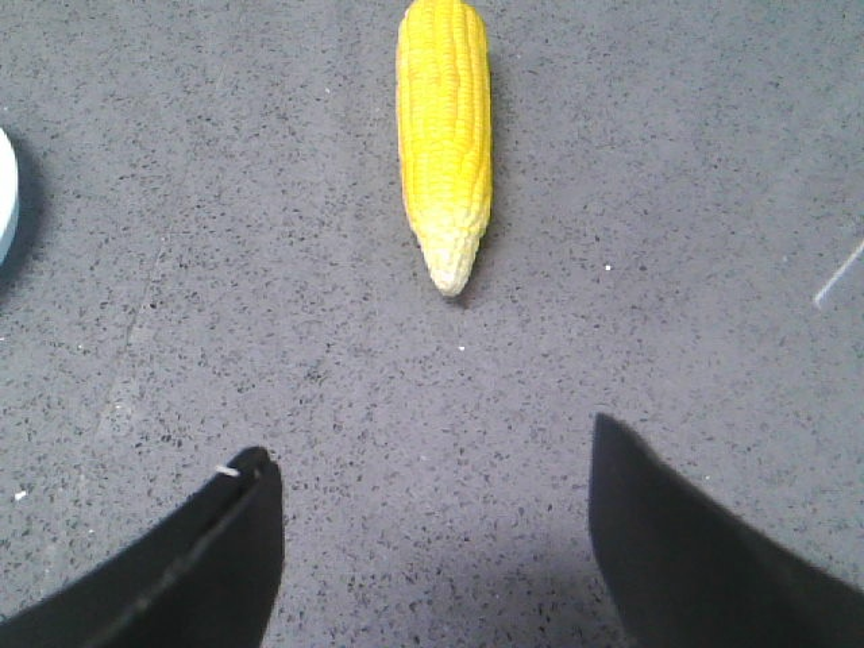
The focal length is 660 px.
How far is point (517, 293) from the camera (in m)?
0.321
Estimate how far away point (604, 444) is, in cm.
11.1
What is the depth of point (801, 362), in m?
0.308
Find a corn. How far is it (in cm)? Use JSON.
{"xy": [442, 60], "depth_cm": 33.9}
